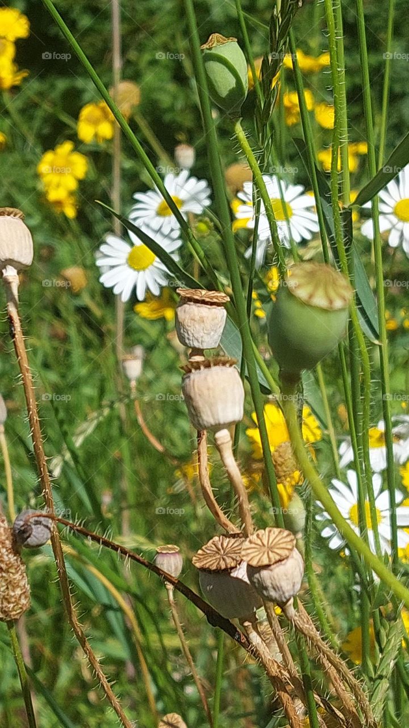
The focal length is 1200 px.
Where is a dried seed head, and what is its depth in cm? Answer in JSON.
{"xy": [274, 566], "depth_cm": 21.8}
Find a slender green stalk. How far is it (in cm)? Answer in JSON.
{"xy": [308, 145], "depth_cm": 27.8}
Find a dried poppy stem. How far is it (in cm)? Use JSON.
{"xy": [234, 478], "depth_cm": 23.3}
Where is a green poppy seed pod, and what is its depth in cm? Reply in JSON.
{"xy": [308, 317], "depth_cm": 21.6}
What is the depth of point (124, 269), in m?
0.557
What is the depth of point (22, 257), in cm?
26.5
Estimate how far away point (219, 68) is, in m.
0.274
